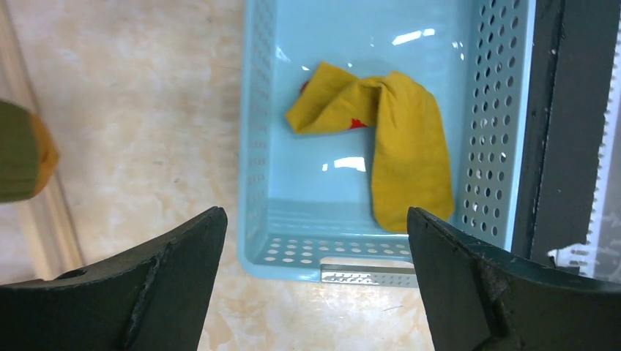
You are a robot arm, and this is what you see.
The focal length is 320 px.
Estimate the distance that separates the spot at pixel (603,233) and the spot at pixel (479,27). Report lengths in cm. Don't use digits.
Twenty-four centimetres
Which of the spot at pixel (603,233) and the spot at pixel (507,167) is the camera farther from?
The spot at pixel (603,233)
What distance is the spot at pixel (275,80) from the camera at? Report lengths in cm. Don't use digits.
Thirty-one centimetres
